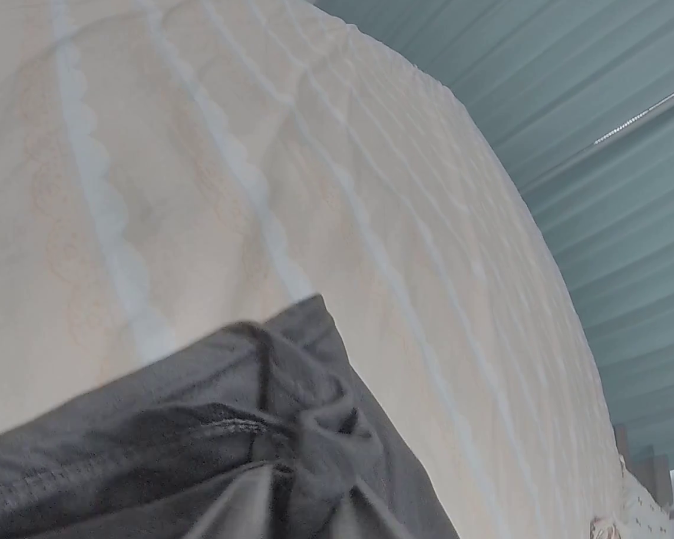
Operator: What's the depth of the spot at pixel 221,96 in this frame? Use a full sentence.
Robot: From where the picture was taken, the spot at pixel 221,96 is about 18.8 cm away.
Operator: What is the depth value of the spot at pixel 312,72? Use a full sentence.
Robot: In this image, the depth of the spot at pixel 312,72 is roughly 31.1 cm.
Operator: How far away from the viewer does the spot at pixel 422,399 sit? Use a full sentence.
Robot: In this image, the depth of the spot at pixel 422,399 is roughly 18.1 cm.
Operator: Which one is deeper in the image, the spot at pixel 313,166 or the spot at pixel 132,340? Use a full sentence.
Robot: Comparing the spot at pixel 313,166 and the spot at pixel 132,340, the more distant object is the spot at pixel 313,166.
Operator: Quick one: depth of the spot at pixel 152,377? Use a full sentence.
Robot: Seen from the camera, the spot at pixel 152,377 lies at a depth of 8.7 cm.
